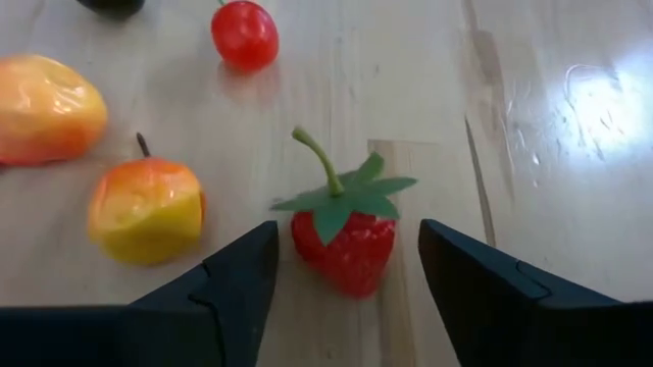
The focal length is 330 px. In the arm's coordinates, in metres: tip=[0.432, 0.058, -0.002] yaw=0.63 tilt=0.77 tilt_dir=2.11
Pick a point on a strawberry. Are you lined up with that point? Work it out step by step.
Strawberry: at (342, 237)
Spot straight below the gripper: (357, 237)
Gap right in the picture ≈ -0.008 m
Gap up in the picture ≈ -0.004 m
Picture right, in the arm's axes = (cos(yaw), sin(yaw)) = (cos(0.63), sin(0.63)) = (0.808, 0.589)
Picture up, in the arm's axes = (-sin(yaw), cos(yaw)) = (-0.589, 0.808)
Move = gap right * picture right + gap up * picture up = -0.008 * (0.808, 0.589) + (-0.004) * (-0.589, 0.808) = (-0.004, -0.008) m
Target = tip + move = (0.432, 0.058) + (-0.004, -0.008) = (0.428, 0.050) m
Distance to move = sqrt((-0.004)^2 + (-0.008)^2) = 0.009 m
Lined up (within 0.02 m)? 0.009 < 0.02, so yes
